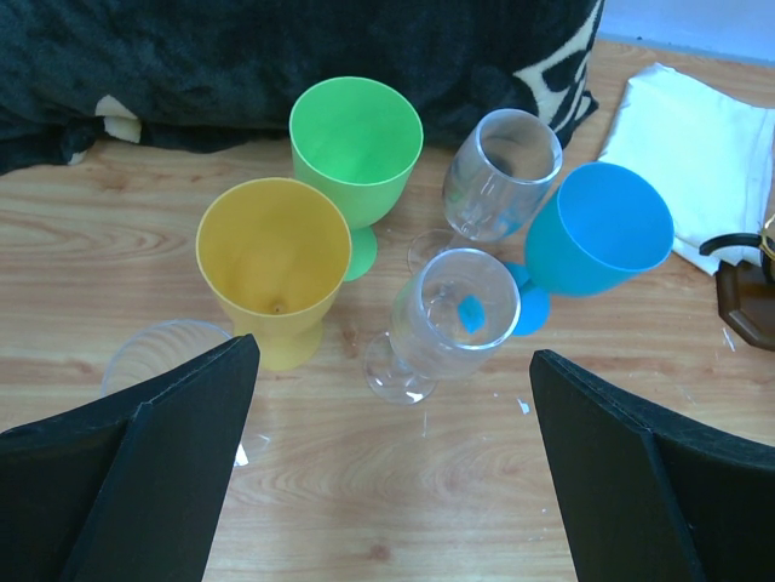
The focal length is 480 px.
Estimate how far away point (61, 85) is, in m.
0.321
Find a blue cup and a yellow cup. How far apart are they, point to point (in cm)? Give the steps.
Blue cup: at (603, 230), depth: about 35.4 cm
Yellow cup: at (273, 239), depth: about 31.8 cm
Difference across the image: about 23.9 cm
Depth difference = 35.4 - 31.8 = 3.6 cm
Straight-line distance = sqrt(difference across the image^2 + depth difference^2) = sqrt(23.9^2 + 3.6^2) = 24.2 cm
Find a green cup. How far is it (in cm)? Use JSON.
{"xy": [356, 130], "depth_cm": 34.5}
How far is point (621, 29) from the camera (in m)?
0.652
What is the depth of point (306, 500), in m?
0.367
